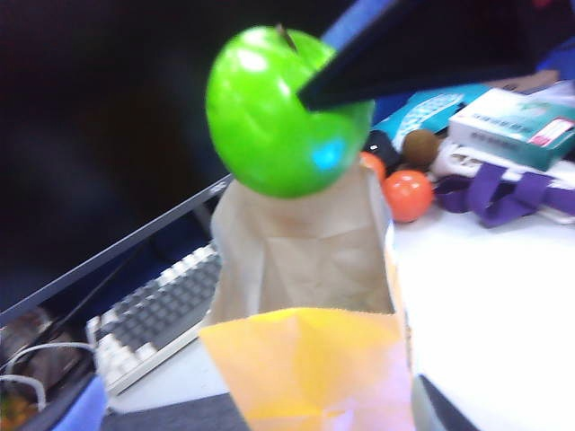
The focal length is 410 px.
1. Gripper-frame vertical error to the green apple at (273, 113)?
The gripper should go 36 mm up.
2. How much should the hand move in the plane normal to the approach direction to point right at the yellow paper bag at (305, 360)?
You'd move 14 mm right and 82 mm down.
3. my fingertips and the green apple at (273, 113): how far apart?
Around 107 mm to the green apple at (273, 113).
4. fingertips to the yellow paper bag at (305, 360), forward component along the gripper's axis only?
Still 78 mm.
